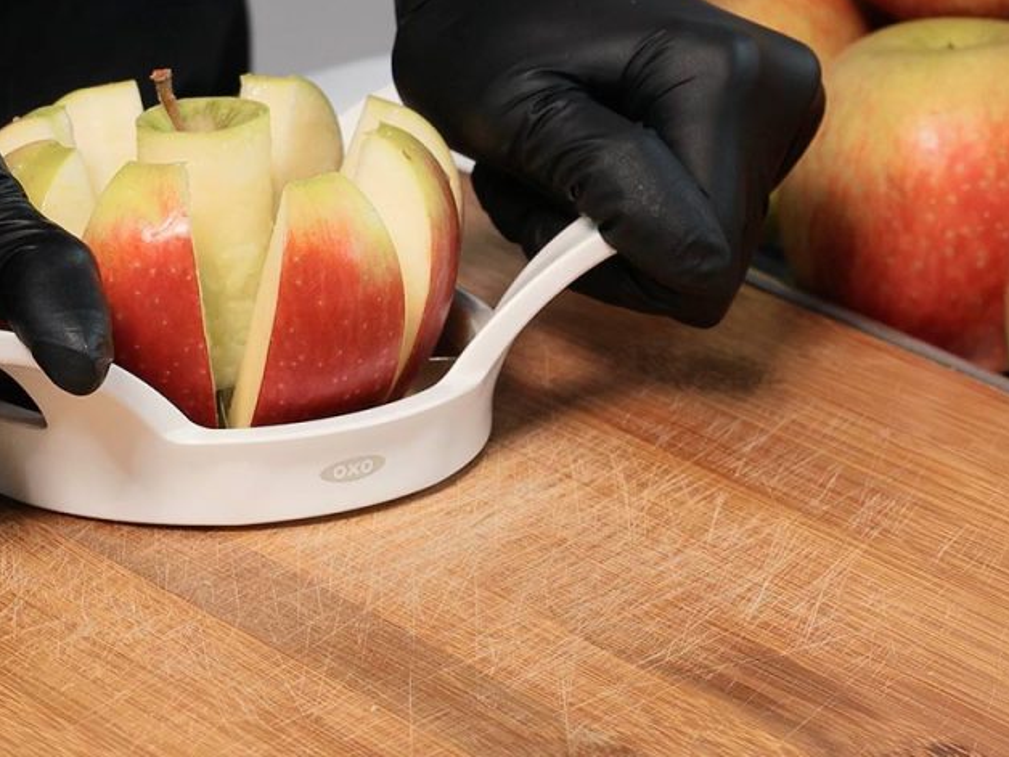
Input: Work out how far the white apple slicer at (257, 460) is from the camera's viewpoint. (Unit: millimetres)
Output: Maybe 641 mm.
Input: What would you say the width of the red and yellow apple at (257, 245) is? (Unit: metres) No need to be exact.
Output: Probably around 0.10 m.
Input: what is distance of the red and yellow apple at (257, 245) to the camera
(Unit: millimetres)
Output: The camera is 661 mm from the red and yellow apple at (257, 245).
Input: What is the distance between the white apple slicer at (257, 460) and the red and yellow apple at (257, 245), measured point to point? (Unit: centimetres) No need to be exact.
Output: It's about 5 cm.
